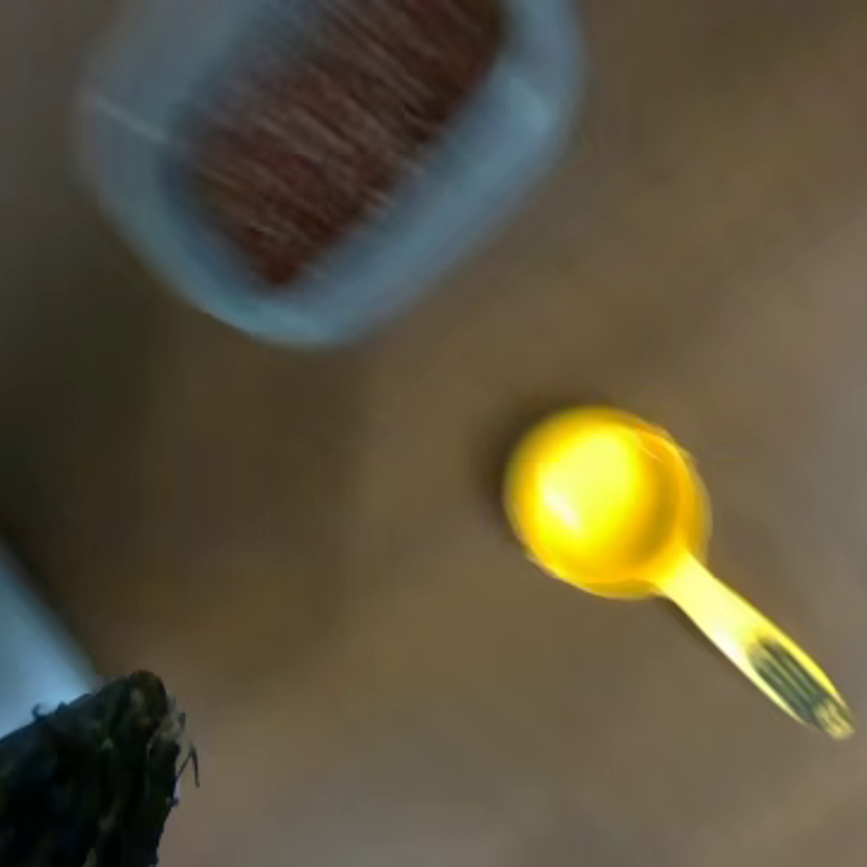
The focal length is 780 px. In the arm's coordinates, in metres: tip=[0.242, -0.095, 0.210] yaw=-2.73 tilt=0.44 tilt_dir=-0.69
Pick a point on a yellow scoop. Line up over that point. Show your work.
Yellow scoop: at (603, 490)
Going straight down, the gripper lands at: (670, 501)
Gap right in the picture ≈ -0.027 m
Gap up in the picture ≈ 0.003 m
Picture right, in the arm's axes = (cos(yaw), sin(yaw)) = (cos(-2.73), sin(-2.73)) = (-0.916, -0.400)
Picture up, in the arm's axes = (-sin(yaw), cos(yaw)) = (0.400, -0.916)
Move = gap right * picture right + gap up * picture up = -0.027 * (-0.916, -0.400) + 0.003 * (0.400, -0.916) = (0.026, 0.008) m
Goal = tip + move = (0.242, -0.095) + (0.026, 0.008) = (0.268, -0.087) m
Length of the move = sqrt(0.026^2 + 0.008^2) = 0.027 m
Already lined up (within 0.02 m)? 0.027 >= 0.02, so no
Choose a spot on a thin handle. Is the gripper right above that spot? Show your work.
Thin handle: at (742, 634)
Going straight down, the gripper lands at: (670, 501)
Gap right in the picture ≈ 0.028 m
Gap up in the picture ≈ -0.051 m
Picture right, in the arm's axes = (cos(yaw), sin(yaw)) = (cos(-2.73), sin(-2.73)) = (-0.916, -0.400)
Picture up, in the arm's axes = (-sin(yaw), cos(yaw)) = (0.400, -0.916)
Move = gap right * picture right + gap up * picture up = 0.028 * (-0.916, -0.400) + (-0.051) * (0.400, -0.916) = (-0.046, 0.036) m
Goal = tip + move = (0.242, -0.095) + (-0.046, 0.036) = (0.196, -0.059) m
Length of the move = sqrt((-0.046)^2 + 0.036^2) = 0.058 m
Lined up (within 0.02 m)? 0.058 >= 0.02, so no
